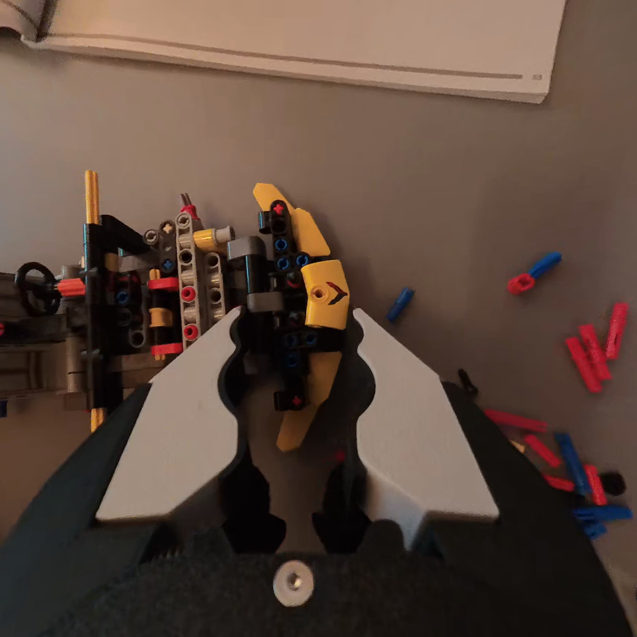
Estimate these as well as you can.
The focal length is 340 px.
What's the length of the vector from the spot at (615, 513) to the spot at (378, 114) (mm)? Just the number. 198
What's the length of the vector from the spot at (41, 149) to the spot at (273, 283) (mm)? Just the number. 161
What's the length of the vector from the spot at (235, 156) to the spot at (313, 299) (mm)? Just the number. 94
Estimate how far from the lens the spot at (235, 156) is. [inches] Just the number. 7.0
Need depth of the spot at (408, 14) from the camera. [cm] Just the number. 18.0
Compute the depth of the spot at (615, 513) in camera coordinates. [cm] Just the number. 13.5
